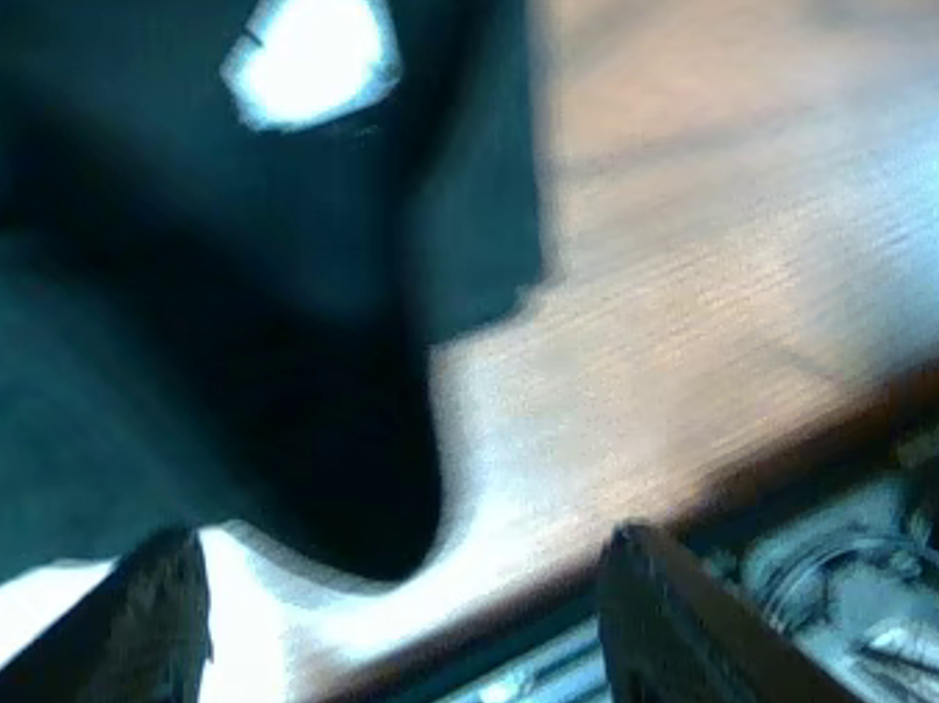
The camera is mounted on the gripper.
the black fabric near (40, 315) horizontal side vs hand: Left
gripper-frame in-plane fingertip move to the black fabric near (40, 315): Left 94 mm / down 44 mm
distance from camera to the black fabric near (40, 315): 232 mm
